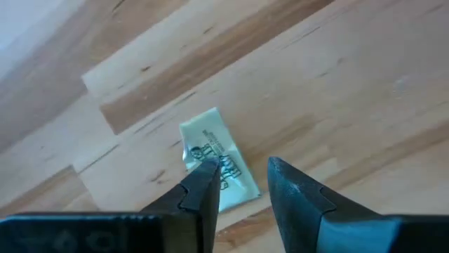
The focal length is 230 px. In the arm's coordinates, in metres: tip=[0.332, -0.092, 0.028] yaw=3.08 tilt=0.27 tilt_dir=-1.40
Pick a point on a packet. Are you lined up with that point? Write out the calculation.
Packet: pixel (213, 152)
Spot straight below the gripper: (246, 154)
Gap right in the picture ≈ -0.020 m
Gap up in the picture ≈ 0.002 m
Picture right, in the arm's axes = (cos(yaw), sin(yaw)) = (cos(3.08), sin(3.08)) = (-0.998, 0.062)
Picture up, in the arm's axes = (-sin(yaw), cos(yaw)) = (-0.062, -0.998)
Move = gap right × picture right + gap up × picture up = -0.020 × (-0.998, 0.062) + 0.002 × (-0.062, -0.998) = (0.020, -0.003) m
New position = tip + move = (0.332, -0.092) + (0.020, -0.003) = (0.352, -0.095) m
Distance to move = √(0.020² + (-0.003)²) = 0.02022 m
Lined up (within 0.02 m)? 0.02022 ≥ 0.02, so no
